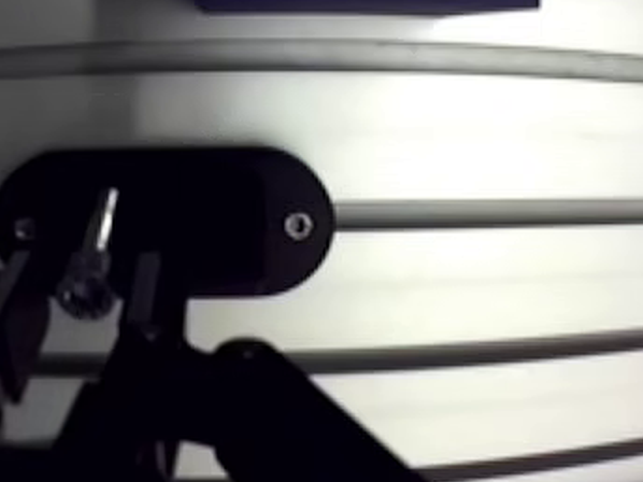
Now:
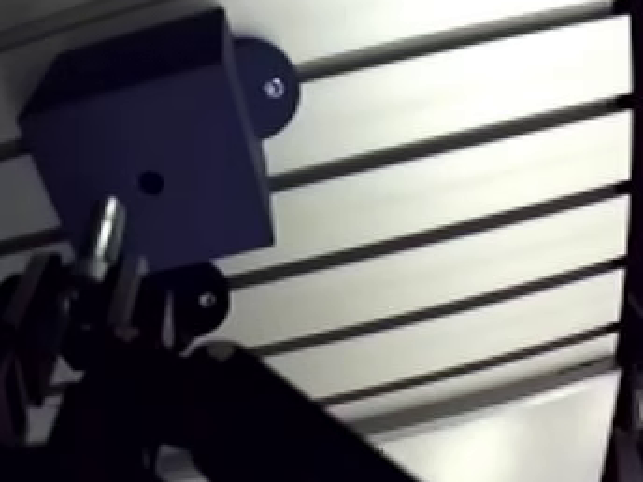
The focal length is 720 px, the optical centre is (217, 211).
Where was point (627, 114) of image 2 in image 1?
out of view
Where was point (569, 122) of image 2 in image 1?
out of view
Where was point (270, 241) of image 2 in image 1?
out of view
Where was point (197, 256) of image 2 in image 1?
out of view
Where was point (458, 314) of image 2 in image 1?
[620, 355]
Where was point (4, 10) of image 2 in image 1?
out of view
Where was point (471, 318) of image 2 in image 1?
[634, 365]
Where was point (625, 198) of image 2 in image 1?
out of view
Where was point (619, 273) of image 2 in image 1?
out of view
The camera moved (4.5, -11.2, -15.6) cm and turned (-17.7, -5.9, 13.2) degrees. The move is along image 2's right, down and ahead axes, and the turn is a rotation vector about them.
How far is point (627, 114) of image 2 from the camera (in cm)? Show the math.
In image 1: out of view, so can't triangulate
Depth by eye ~ 31.3 cm
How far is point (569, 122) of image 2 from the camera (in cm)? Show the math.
In image 1: out of view, so can't triangulate
Depth by eye ~ 31.8 cm
